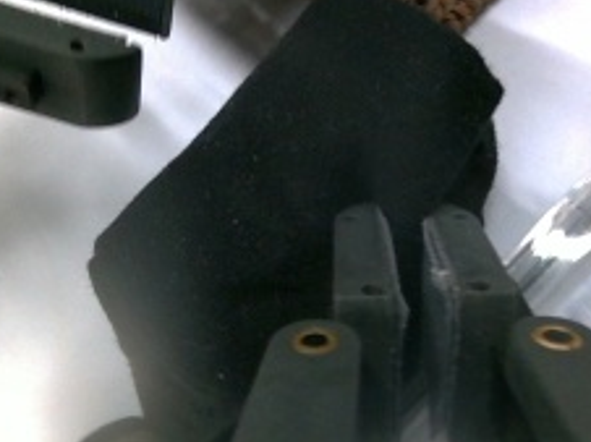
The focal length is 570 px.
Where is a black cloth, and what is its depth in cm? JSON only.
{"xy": [351, 124], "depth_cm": 10.0}
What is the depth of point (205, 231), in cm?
9.5
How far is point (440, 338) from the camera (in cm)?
7.7
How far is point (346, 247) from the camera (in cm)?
8.5
